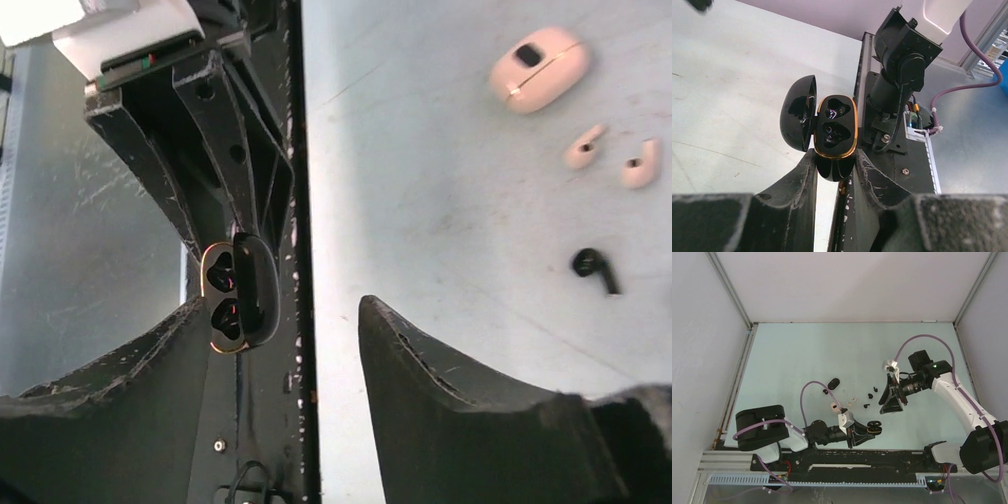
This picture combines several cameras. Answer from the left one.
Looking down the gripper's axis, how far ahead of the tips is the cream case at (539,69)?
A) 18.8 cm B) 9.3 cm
A) 18.8 cm
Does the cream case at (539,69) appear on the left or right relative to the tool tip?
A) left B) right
B) right
